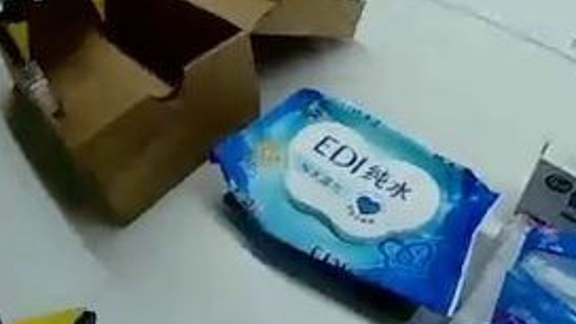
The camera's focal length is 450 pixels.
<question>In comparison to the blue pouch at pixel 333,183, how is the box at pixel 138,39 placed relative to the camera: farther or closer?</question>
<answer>farther</answer>
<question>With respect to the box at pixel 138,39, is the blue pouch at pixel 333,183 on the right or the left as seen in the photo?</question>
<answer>right</answer>
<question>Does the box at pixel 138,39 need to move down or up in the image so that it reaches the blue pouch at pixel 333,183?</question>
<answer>down</answer>
